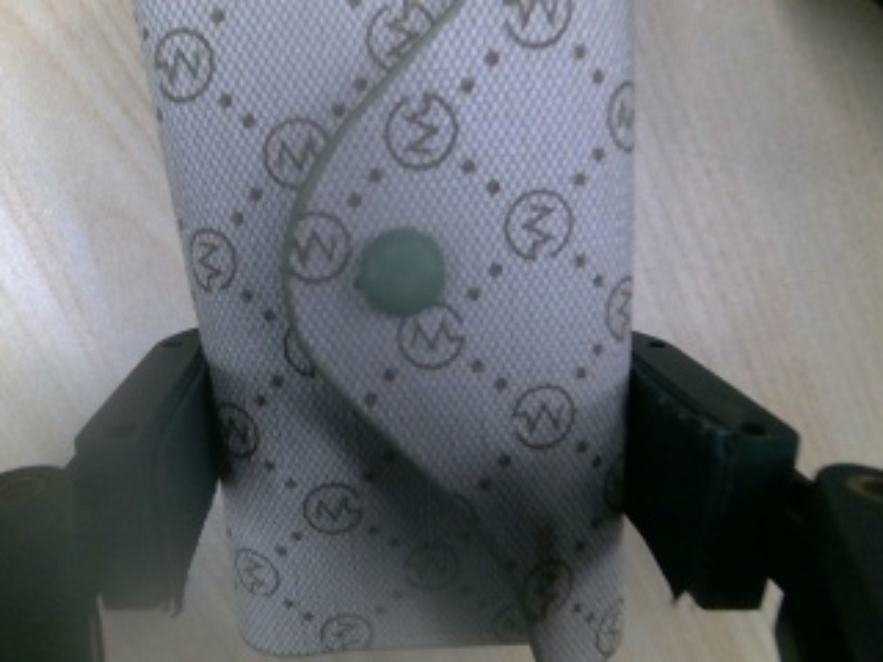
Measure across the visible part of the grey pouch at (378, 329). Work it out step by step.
Real size ~ 5.0 cm
Edge pixels: (202, 329), (627, 329)
Apparent size = 627 - 202 = 425 px
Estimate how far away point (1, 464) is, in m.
0.116
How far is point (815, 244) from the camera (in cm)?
9.7
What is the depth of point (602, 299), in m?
0.066
